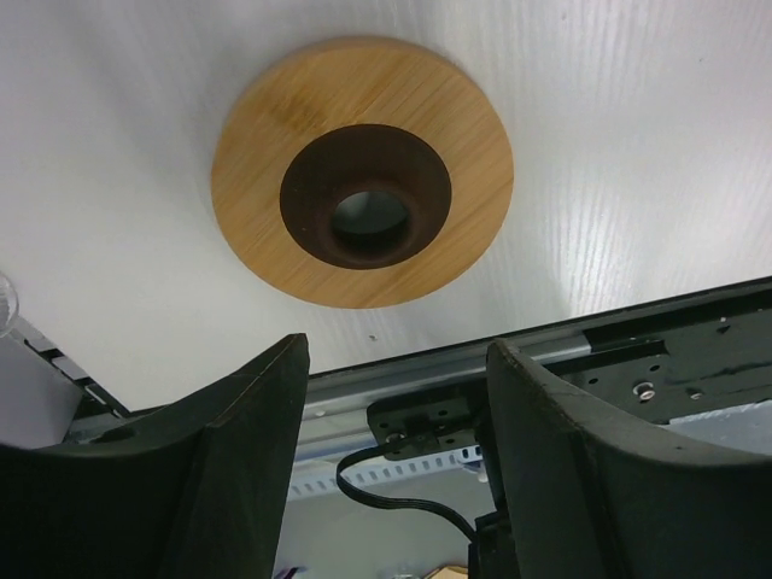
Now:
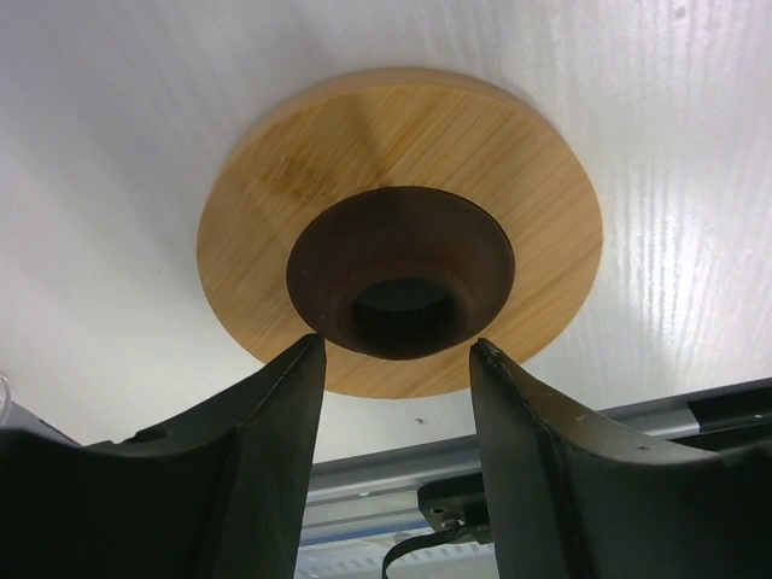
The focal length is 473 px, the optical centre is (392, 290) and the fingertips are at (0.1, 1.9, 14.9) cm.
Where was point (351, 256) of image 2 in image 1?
[334, 174]
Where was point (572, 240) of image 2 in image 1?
[492, 175]
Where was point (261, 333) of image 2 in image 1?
[255, 242]
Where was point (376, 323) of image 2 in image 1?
[347, 235]
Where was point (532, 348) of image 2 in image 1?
[463, 262]
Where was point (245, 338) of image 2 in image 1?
[241, 245]
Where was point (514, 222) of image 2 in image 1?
[451, 157]
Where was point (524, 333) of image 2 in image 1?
[457, 249]
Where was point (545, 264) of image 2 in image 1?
[473, 193]
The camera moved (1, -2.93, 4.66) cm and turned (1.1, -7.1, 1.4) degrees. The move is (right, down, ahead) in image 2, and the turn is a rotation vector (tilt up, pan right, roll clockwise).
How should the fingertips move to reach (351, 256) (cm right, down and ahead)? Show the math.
Same point in image 1: (334, 174)
Lens distortion: small
Corrected for the turn = (334, 174) rotated by (-1.1, 7.1, -1.4) degrees = (390, 185)
Parallax in y = 185 - 256 = -71 px
Pixels from centre = 185 - 290 = -105 px
Depth = (focal length · move down - pixels from centre · move ahead) / parallax = (473 · (-2.93) - (-105) · 4.66) / (-71) = (-1385.89 - (-489.3)) / (-71) = -896.59 / (-71) = 12.6 cm
Right of the camera = (x - centre x) · depth / focal length = (351 - 392) · 12.6 / 473 = -1.1 cm
Down from the camera = (y - centre y) · depth / focal length = (256 - 290) · 12.6 / 473 = -0.9 cm
Offset = (right, down, depth) - fingertips = (-1.1, -0.9, 12.6) - (0.1, 1.9, 14.9) = (-1.2, -2.8, -2.3) cm
If I closed now, would that point be between the fingertips? no
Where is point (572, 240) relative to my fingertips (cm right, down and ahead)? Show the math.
Same point in image 1: (492, 175)
Lens distortion: small
Corrected for the turn = (492, 175) rotated by (-1.1, 7.1, -1.4) degrees = (552, 178)
Parallax in y = 178 - 240 = -62 px
Pixels from centre = 178 - 290 = -112 px
Depth = (focal length · move down - pixels from centre · move ahead) / parallax = (473 · (-2.93) - (-112) · 4.66) / (-62) = (-1385.89 - (-521.92)) / (-62) = -863.97 / (-62) = 13.9 cm
Right of the camera = (x - centre x) · depth / focal length = (572 - 392) · 13.9 / 473 = 5.3 cm
Down from the camera = (y - centre y) · depth / focal length = (240 - 290) · 13.9 / 473 = -1.5 cm
Offset = (right, down, depth) - fingertips = (5.3, -1.5, 13.9) - (0.1, 1.9, 14.9) = (5.2, -3.4, -1.0) cm
If I closed now, would that point be between the fingertips? no
